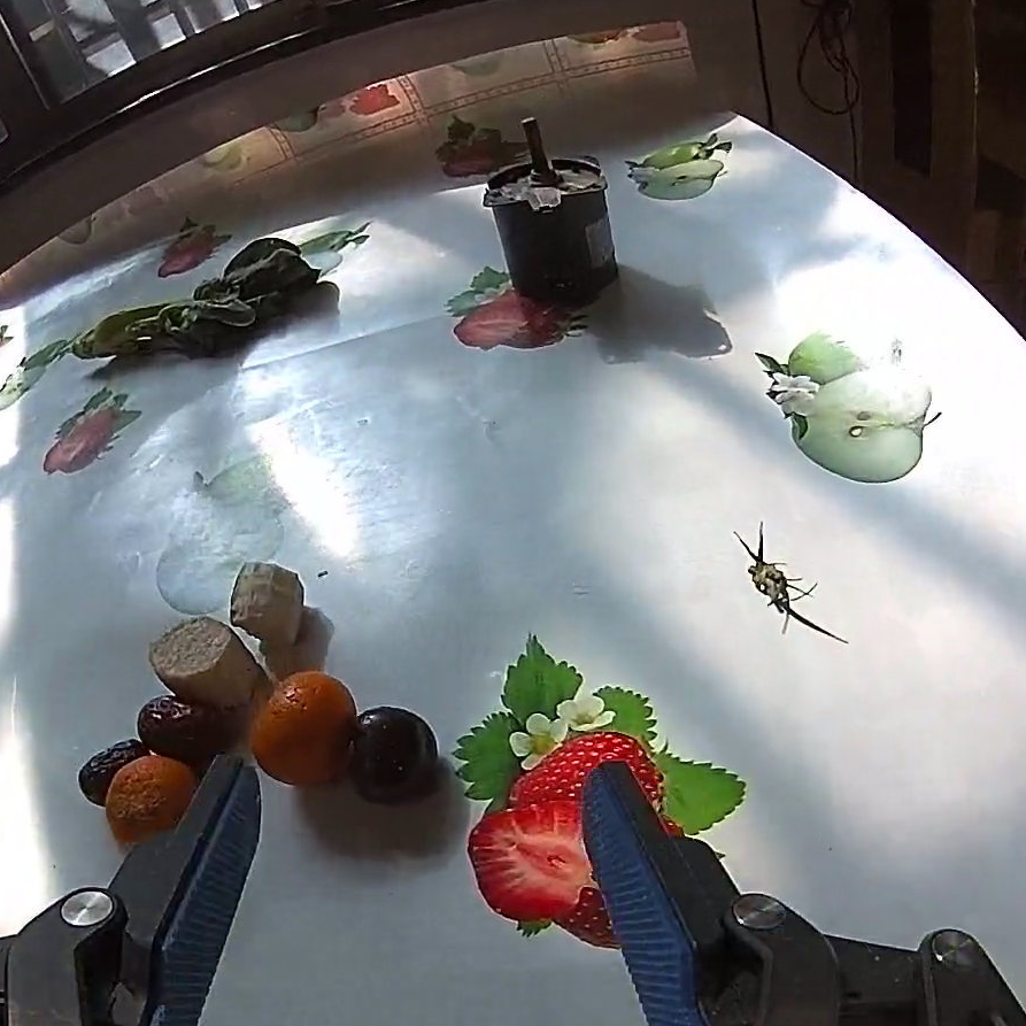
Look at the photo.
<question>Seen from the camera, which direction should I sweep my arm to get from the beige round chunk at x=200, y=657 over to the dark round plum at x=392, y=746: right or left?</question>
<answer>right</answer>
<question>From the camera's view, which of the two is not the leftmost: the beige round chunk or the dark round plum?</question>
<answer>the dark round plum</answer>
